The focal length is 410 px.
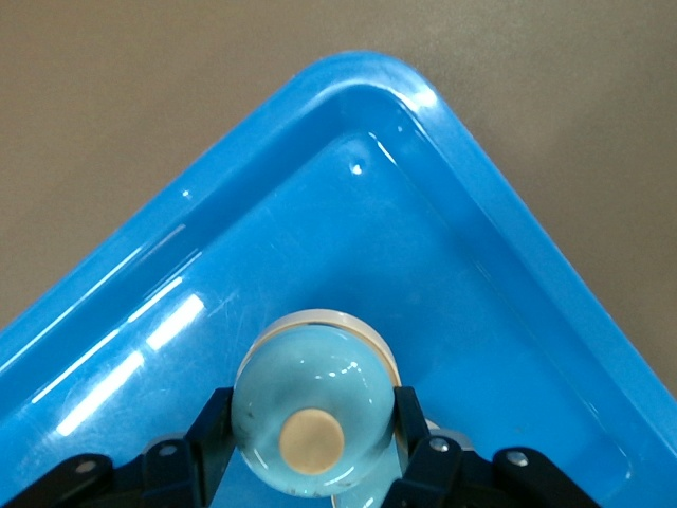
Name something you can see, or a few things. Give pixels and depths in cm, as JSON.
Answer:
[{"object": "blue bell", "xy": [309, 419], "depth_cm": 12.1}]

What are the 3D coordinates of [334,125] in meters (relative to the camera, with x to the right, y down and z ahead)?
(-0.003, -0.055, 0.174)

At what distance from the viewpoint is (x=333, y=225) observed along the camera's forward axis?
0.624 feet

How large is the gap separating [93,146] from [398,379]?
174 millimetres

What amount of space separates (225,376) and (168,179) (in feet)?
0.32

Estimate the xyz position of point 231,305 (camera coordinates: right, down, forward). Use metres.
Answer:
(-0.052, 0.024, 0.195)

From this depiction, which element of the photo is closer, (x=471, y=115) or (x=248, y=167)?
(x=248, y=167)

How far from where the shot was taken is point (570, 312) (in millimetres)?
162

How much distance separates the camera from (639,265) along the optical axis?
0.630 feet

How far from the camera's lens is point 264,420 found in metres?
0.13

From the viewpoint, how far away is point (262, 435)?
5.00 inches

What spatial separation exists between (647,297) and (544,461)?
0.14 metres

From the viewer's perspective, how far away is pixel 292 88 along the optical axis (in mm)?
154

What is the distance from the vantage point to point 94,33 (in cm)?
18.7

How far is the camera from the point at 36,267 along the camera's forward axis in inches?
7.78

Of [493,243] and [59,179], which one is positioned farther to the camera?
[59,179]

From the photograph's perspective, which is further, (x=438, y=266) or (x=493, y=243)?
(x=438, y=266)

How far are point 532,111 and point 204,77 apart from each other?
0.15 m
